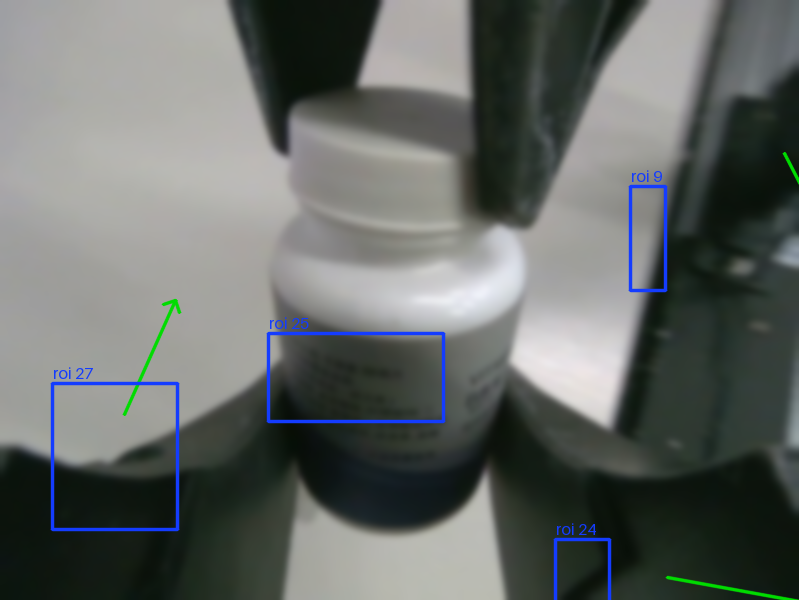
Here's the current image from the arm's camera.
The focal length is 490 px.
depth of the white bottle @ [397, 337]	82 mm
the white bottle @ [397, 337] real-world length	99 mm
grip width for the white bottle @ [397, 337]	48 mm
